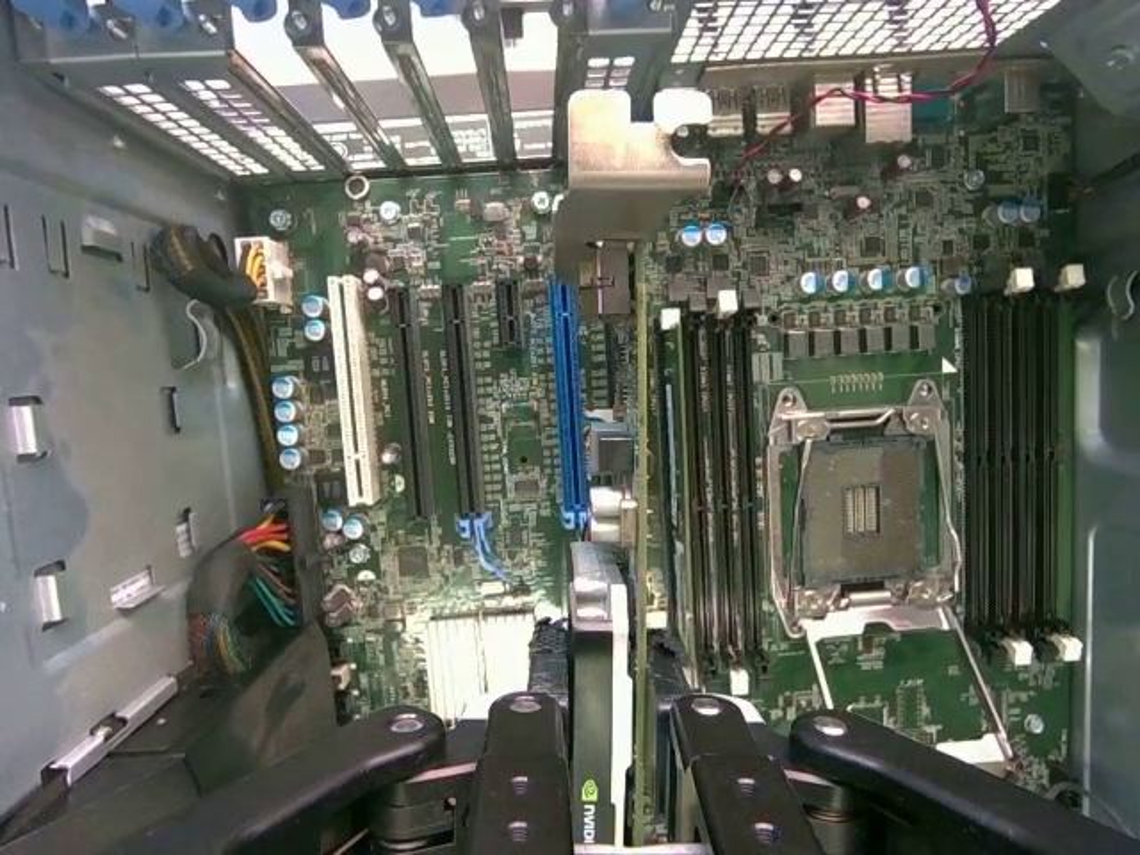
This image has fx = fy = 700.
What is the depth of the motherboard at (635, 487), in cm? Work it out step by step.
True size ≈ 30.3 cm
Edge pixels: (323, 527), (1069, 433)
Size in the image = sqrt((1069 - 323)^2 + (527 - 433)^2) = 752 px
Distance from the camera = focal length * true size / size in the image = 700 * 30.3 / 752 = 28.2 cm
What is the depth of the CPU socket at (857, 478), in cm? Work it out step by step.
True size ≈ 8.0 cm
Edge pixels: (852, 409), (869, 606)
Size in the image = sqrt((869 - 852)^2 + (606 - 409)^2) = 198 px
Distance from the camera = focal length * true size / size in the image = 700 * 8.0 / 198 = 28.3 cm
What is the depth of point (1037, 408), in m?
0.282
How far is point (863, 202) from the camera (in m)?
0.262
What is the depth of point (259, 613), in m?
0.239
